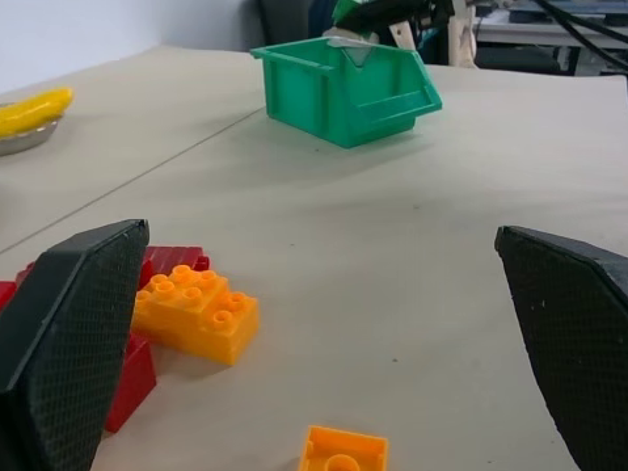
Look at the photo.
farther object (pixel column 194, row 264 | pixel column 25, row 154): pixel column 25, row 154
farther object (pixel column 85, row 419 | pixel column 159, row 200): pixel column 159, row 200
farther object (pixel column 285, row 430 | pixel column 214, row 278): pixel column 214, row 278
